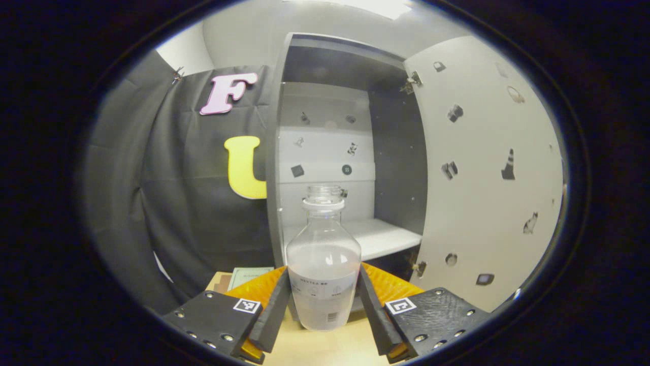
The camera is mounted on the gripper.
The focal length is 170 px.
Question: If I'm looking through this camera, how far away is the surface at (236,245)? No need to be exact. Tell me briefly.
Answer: The depth of the surface at (236,245) is 645 mm.

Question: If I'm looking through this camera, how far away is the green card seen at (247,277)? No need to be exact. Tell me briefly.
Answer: The depth of the green card seen at (247,277) is 489 mm.

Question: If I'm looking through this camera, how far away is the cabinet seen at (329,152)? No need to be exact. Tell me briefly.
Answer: The depth of the cabinet seen at (329,152) is 584 mm.

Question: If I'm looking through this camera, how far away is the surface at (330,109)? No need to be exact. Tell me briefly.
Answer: The depth of the surface at (330,109) is 584 mm.

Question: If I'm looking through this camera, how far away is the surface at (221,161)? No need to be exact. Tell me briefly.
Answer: The depth of the surface at (221,161) is 635 mm.

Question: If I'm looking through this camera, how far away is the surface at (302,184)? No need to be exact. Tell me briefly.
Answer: The depth of the surface at (302,184) is 560 mm.

